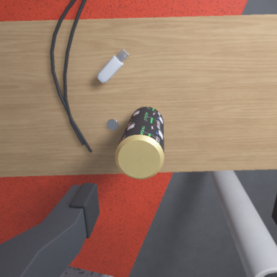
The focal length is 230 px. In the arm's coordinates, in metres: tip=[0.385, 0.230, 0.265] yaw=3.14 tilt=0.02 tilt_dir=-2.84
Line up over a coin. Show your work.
Coin: pixel (112, 124)
Going straight down, the gripper lands at: (169, 92)
Error right in the picture ≈ -0.089 m
Error up in the picture ≈ -0.052 m
Picture right, in the arm's axes = (cos(yaw), sin(yaw)) = (cos(3.14), sin(3.14)) = (-1.000, 0.002)
Picture up, in the arm's axes = (-sin(yaw), cos(yaw)) = (-0.002, -1.000)
Move = error right × picture right + error up × picture up = -0.089 × (-1.000, 0.002) + (-0.052) × (-0.002, -1.000) = (0.089, 0.052) m
Goal = tip + move = (0.385, 0.230) + (0.089, 0.052) = (0.474, 0.282) m
Length of the move = √(0.089² + 0.052²) = 0.103 m
Lined up already (within 0.02 m)? 0.103 ≥ 0.02, so no
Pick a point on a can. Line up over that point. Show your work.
Can: pixel (141, 144)
Going straight down, the gripper lands at: (169, 92)
Error right in the picture ≈ -0.032 m
Error up in the picture ≈ -0.030 m
Picture right, in the arm's axes = (cos(yaw), sin(yaw)) = (cos(3.14), sin(3.14)) = (-1.000, 0.002)
Picture up, in the arm's axes = (-sin(yaw), cos(yaw)) = (-0.002, -1.000)
Move = error right × picture right + error up × picture up = -0.032 × (-1.000, 0.002) + (-0.030) × (-0.002, -1.000) = (0.032, 0.030) m
Goal = tip + move = (0.385, 0.230) + (0.032, 0.030) = (0.417, 0.260) m
Length of the move = √(0.032² + 0.030²) = 0.044 m
Lined up already (within 0.02 m)? 0.044 ≥ 0.02, so no
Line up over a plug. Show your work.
Plug: pixel (112, 66)
Going straight down, the gripper lands at: (169, 92)
Error right in the picture ≈ -0.081 m
Error up in the picture ≈ 0.037 m
Picture right, in the arm's axes = (cos(yaw), sin(yaw)) = (cos(3.14), sin(3.14)) = (-1.000, 0.002)
Picture up, in the arm's axes = (-sin(yaw), cos(yaw)) = (-0.002, -1.000)
Move = error right × picture right + error up × picture up = -0.081 × (-1.000, 0.002) + 0.037 × (-0.002, -1.000) = (0.081, -0.037) m
Goal = tip + move = (0.385, 0.230) + (0.081, -0.037) = (0.466, 0.193) m
Length of the move = √(0.081² + (-0.037)²) = 0.089 m
Lined up already (within 0.02 m)? 0.089 ≥ 0.02, so no
